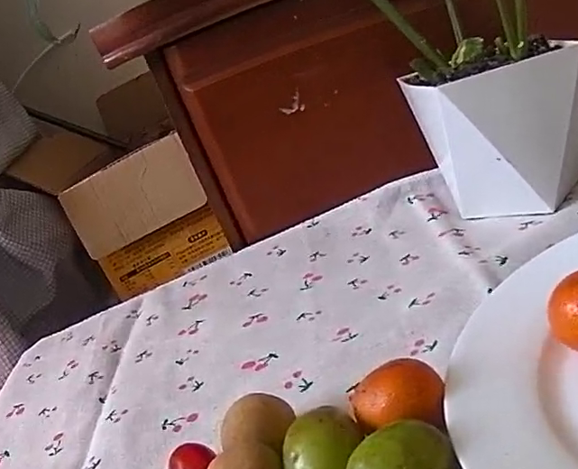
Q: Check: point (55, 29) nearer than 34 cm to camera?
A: No
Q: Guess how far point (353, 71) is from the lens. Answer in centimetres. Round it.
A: 41
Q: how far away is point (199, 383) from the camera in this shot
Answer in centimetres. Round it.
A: 31
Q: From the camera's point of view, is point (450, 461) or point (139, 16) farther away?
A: point (139, 16)
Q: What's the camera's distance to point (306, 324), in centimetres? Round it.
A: 32
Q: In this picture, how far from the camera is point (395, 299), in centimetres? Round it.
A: 31
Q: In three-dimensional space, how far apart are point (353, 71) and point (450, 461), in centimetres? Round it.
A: 28
